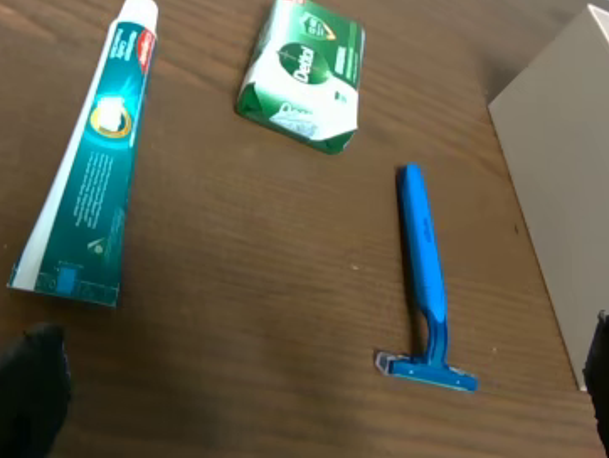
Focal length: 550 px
Would you say my fingertips are to the right of the razor at column 423, row 367? (Y/N)
=> N
Which side of the image would the green soap packet at column 300, row 85 move toward on its way to the razor at column 423, row 367, the left or the right?
=> right
In the wrist camera image, which vertical direction is the green soap packet at column 300, row 85 from the razor at column 423, row 367? Reply with down or up.
=> up
Would the gripper's fingertips be past the razor at column 423, row 367 after a 6 centimetres push forward? (Y/N)
=> N
If the gripper moves 30 centimetres forward, will its fingertips overshoot the green soap packet at column 300, row 85? (Y/N)
=> Y
